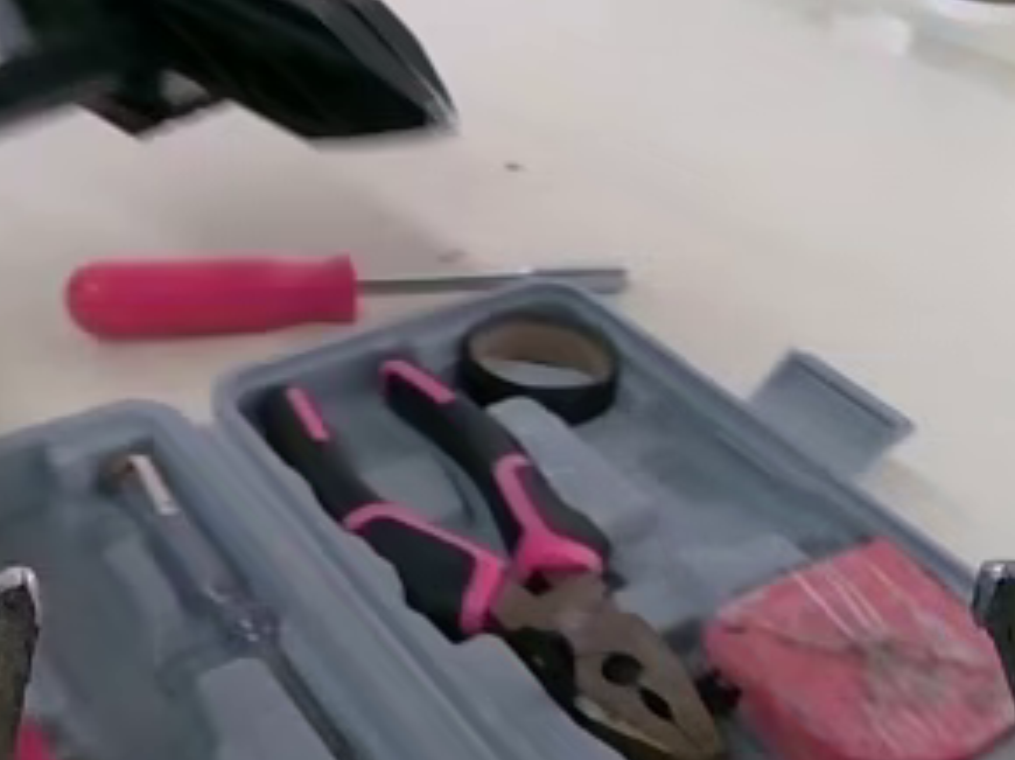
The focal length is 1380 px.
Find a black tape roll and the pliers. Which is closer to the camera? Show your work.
Black tape roll: pixel (554, 362), depth ≈ 36.4 cm
Pliers: pixel (600, 660), depth ≈ 27.8 cm
Depths: 27.8 < 36.4
Answer: pliers
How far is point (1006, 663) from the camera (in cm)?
10.0
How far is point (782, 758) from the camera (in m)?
0.269
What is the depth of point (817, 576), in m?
0.291
